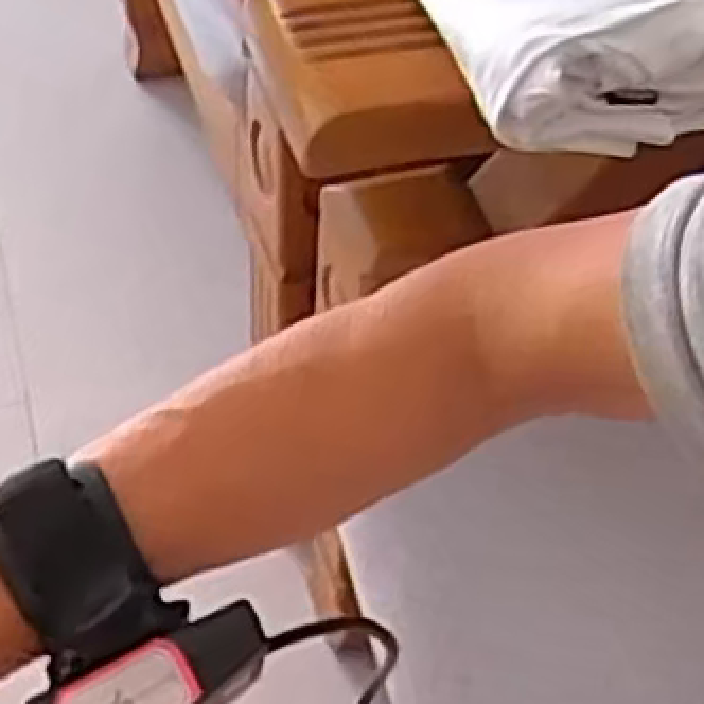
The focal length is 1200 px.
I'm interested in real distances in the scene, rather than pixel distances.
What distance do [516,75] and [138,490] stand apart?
25.0 centimetres

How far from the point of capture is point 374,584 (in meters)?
0.56

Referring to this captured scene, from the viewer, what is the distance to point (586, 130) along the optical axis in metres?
0.53

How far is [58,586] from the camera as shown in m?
0.34

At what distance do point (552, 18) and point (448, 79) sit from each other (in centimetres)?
5.5

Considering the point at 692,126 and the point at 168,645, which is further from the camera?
the point at 692,126

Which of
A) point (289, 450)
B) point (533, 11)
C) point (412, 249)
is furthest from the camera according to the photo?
point (412, 249)

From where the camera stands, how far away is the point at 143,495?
13.68 inches

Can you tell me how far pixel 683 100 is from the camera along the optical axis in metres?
0.55

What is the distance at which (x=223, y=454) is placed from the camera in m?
0.35

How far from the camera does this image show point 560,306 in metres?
0.34

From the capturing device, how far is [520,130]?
0.52m

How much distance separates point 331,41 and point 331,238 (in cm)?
14.3

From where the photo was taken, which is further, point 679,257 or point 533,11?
point 533,11

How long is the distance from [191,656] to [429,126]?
276 millimetres

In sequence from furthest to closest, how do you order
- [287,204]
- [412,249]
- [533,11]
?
[287,204]
[412,249]
[533,11]

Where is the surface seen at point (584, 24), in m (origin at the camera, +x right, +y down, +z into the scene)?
(0.100, -0.141, 0.508)

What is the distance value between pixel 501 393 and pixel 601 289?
45 millimetres

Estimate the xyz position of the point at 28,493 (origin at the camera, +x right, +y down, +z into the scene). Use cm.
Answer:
(-9.0, 3.9, 34.3)

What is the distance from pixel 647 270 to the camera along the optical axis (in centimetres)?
29.2

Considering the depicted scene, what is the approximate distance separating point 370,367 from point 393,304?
0.02 metres

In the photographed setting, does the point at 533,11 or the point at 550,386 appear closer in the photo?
the point at 550,386

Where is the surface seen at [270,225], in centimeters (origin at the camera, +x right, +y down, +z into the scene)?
(-5.3, -8.3, 79.0)
